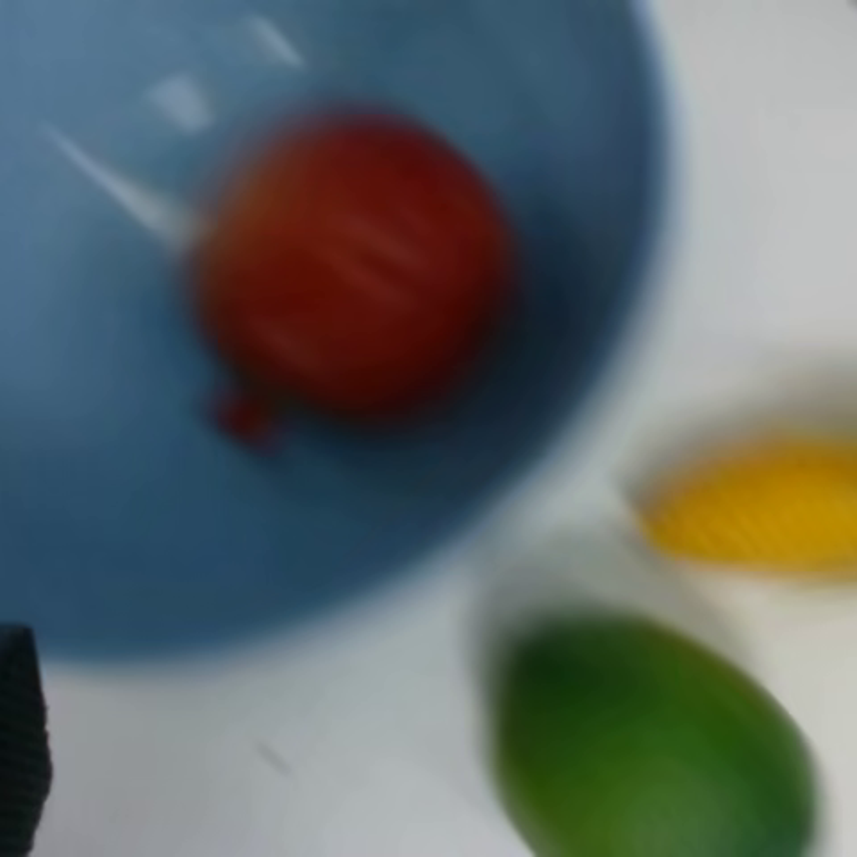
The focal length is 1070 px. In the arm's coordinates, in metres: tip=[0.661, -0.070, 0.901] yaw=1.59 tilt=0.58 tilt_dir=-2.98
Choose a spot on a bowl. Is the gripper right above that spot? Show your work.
Bowl: pixel (8, 365)
Spot straight below the gripper: (515, 673)
Gap right in the image: about -0.118 m
Gap up in the image: about 0.071 m
Image right, in the arm's axes = (cos(yaw), sin(yaw)) = (cos(1.59), sin(1.59)) = (-0.019, 1.000)
Image up, in the arm's axes = (-sin(yaw), cos(yaw)) = (-1.000, -0.019)
Move = gap right * image right + gap up * image up = -0.118 * (-0.019, 1.000) + 0.071 * (-1.000, -0.019) = (-0.069, -0.119) m
New position = tip + move = (0.661, -0.070) + (-0.069, -0.119) = (0.592, -0.189) m
Distance to move = sqrt((-0.069)^2 + (-0.119)^2) = 0.138 m
Lined up (within 0.02 m)? 0.138 >= 0.02, so no
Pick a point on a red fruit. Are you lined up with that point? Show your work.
Red fruit: pixel (357, 259)
Spot straight below the gripper: (515, 673)
Gap right in the image: about -0.029 m
Gap up in the image: about 0.085 m
Image right, in the arm's axes = (cos(yaw), sin(yaw)) = (cos(1.59), sin(1.59)) = (-0.019, 1.000)
Image up, in the arm's axes = (-sin(yaw), cos(yaw)) = (-1.000, -0.019)
Move = gap right * image right + gap up * image up = -0.029 * (-0.019, 1.000) + 0.085 * (-1.000, -0.019) = (-0.084, -0.031) m
New position = tip + move = (0.661, -0.070) + (-0.084, -0.031) = (0.577, -0.101) m
Distance to move = sqrt((-0.084)^2 + (-0.031)^2) = 0.090 m
Lined up (within 0.02 m)? 0.090 >= 0.02, so no
